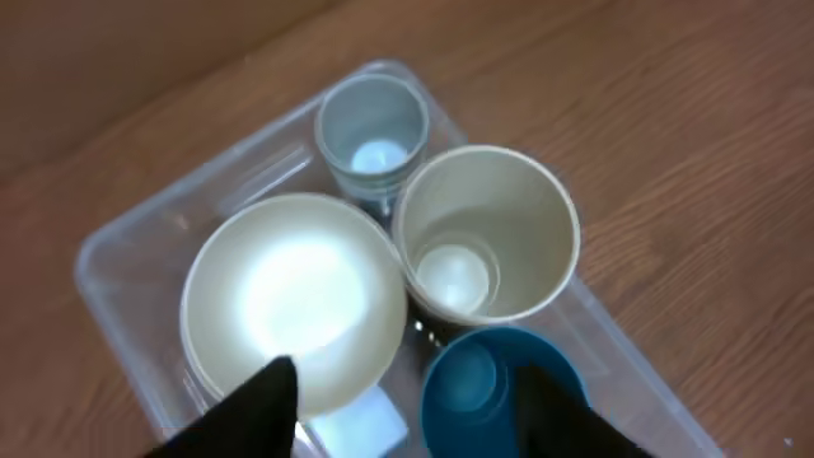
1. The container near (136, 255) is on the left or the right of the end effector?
left
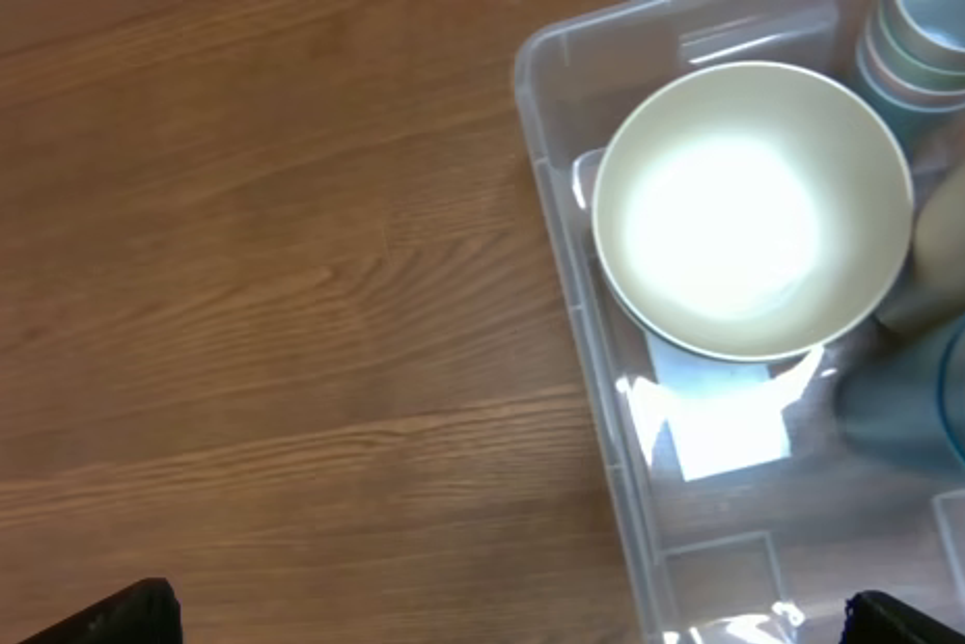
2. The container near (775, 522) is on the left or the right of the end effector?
right
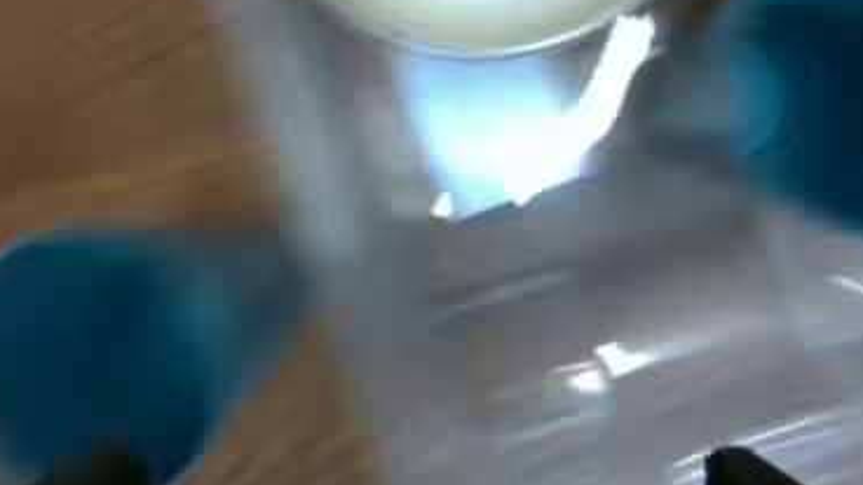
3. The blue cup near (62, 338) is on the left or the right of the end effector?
left
